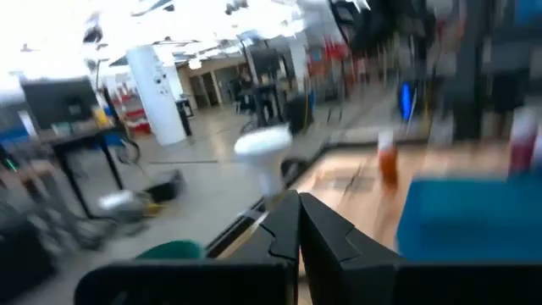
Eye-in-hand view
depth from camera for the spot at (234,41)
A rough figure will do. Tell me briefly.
4.7 m or so.
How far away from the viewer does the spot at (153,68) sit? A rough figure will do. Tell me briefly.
I'd say 4.4 m.
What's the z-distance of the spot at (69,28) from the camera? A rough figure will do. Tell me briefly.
Close to 3.7 m.
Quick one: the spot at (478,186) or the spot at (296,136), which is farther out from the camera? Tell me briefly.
The spot at (296,136) is further.
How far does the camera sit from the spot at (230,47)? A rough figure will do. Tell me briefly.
4.8 m or so.
